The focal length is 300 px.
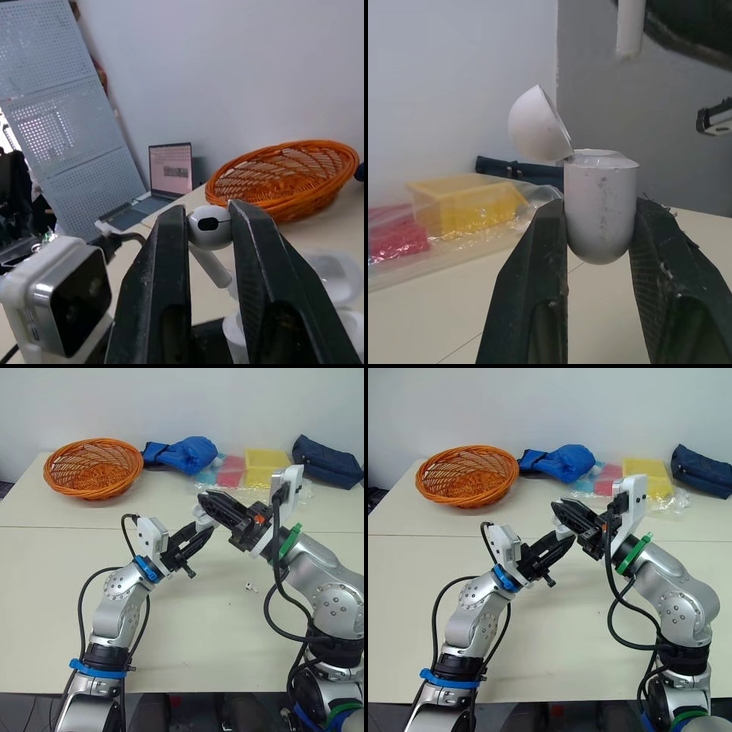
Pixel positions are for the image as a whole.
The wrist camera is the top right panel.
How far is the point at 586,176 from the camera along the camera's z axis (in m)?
0.077

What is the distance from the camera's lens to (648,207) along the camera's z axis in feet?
0.267

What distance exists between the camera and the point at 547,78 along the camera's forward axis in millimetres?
881

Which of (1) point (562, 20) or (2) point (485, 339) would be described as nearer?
(2) point (485, 339)

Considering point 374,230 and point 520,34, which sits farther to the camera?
point 520,34

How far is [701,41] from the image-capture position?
0.272 feet

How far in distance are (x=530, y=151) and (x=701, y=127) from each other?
89mm

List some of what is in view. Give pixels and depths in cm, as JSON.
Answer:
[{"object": "white earbud case", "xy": [600, 201], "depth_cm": 7.7}]

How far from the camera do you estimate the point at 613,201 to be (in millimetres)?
77

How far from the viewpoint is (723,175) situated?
830 mm

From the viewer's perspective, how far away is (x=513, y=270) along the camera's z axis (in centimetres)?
6.7

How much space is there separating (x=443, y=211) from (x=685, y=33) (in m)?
0.430

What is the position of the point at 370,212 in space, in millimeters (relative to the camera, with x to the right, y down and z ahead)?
(-295, 51, 510)

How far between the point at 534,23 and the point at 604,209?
2.828 ft

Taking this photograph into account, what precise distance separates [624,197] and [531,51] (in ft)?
2.731

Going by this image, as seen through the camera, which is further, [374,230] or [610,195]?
[374,230]

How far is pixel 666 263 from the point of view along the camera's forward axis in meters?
0.062

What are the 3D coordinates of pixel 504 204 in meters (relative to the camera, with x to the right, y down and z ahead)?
(-0.076, 0.039, 0.509)
